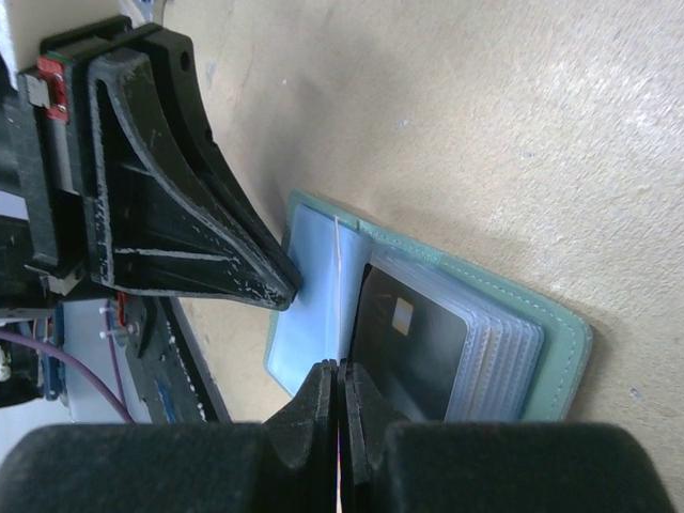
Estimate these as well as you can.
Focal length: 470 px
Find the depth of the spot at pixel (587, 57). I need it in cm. The spot at pixel (587, 57) sits about 12.4 cm away.
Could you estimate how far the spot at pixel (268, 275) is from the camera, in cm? Looks like 20.7 cm.
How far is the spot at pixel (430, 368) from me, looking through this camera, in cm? The camera is 14.4 cm from the spot at pixel (430, 368).
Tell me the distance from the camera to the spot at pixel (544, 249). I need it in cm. I'd estimate 13.6 cm.
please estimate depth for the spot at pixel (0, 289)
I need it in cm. Around 39.1 cm.
